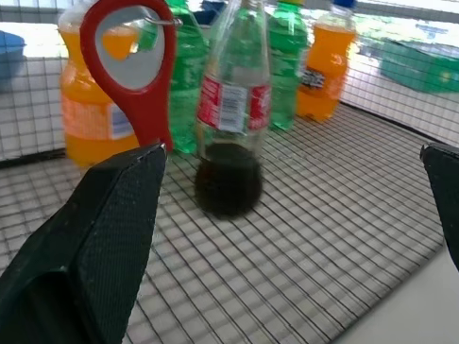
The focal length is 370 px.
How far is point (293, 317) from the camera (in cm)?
20.9
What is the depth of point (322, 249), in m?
0.265
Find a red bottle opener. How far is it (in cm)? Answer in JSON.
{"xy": [144, 95], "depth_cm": 19.8}
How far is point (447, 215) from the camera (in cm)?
8.8
